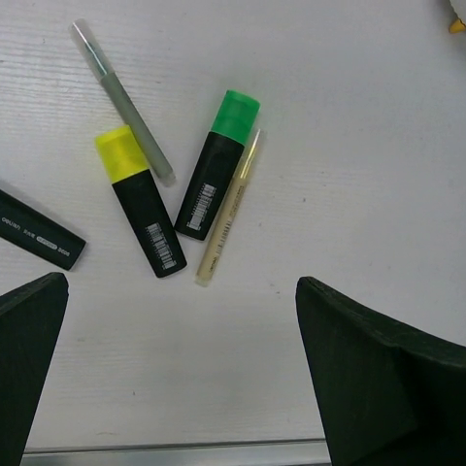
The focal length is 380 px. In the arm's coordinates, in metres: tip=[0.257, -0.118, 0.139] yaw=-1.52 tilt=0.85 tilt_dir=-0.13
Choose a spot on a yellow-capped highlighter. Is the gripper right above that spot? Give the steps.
Yellow-capped highlighter: at (120, 152)
Going straight down, the gripper lands at: (152, 254)
Gap right in the image ≈ -0.021 m
Gap up in the image ≈ 0.067 m
Image right, in the arm's axes = (cos(yaw), sin(yaw)) = (cos(-1.52), sin(-1.52)) = (0.051, -0.999)
Image up, in the arm's axes = (-sin(yaw), cos(yaw)) = (0.999, 0.051)
Move = gap right × image right + gap up × image up = -0.021 × (0.051, -0.999) + 0.067 × (0.999, 0.051) = (0.066, 0.024) m
Goal = tip + move = (0.257, -0.118) + (0.066, 0.024) = (0.323, -0.094) m
Length of the move = √(0.066² + 0.024²) = 0.070 m
Lined up (within 0.02 m)? 0.070 ≥ 0.02, so no
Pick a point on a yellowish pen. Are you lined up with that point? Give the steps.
Yellowish pen: at (228, 213)
Going straight down, the gripper lands at: (152, 254)
Gap right in the image ≈ 0.055 m
Gap up in the image ≈ 0.028 m
Image right, in the arm's axes = (cos(yaw), sin(yaw)) = (cos(-1.52), sin(-1.52)) = (0.051, -0.999)
Image up, in the arm's axes = (-sin(yaw), cos(yaw)) = (0.999, 0.051)
Move = gap right × image right + gap up × image up = 0.055 × (0.051, -0.999) + 0.028 × (0.999, 0.051) = (0.031, -0.054) m
Goal = tip + move = (0.257, -0.118) + (0.031, -0.054) = (0.288, -0.172) m
Length of the move = √(0.031² + (-0.054)²) = 0.062 m
Lined up (within 0.02 m)? 0.062 ≥ 0.02, so no
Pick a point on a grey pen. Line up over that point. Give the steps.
Grey pen: at (83, 38)
Going straight down, the gripper lands at: (152, 254)
Gap right in the image ≈ -0.045 m
Gap up in the image ≈ 0.143 m
Image right, in the arm's axes = (cos(yaw), sin(yaw)) = (cos(-1.52), sin(-1.52)) = (0.051, -0.999)
Image up, in the arm's axes = (-sin(yaw), cos(yaw)) = (0.999, 0.051)
Move = gap right × image right + gap up × image up = -0.045 × (0.051, -0.999) + 0.143 × (0.999, 0.051) = (0.141, 0.052) m
Goal = tip + move = (0.257, -0.118) + (0.141, 0.052) = (0.398, -0.066) m
Length of the move = √(0.141² + 0.052²) = 0.150 m
Lined up to begin with (within 0.02 m)? 0.150 ≥ 0.02, so no
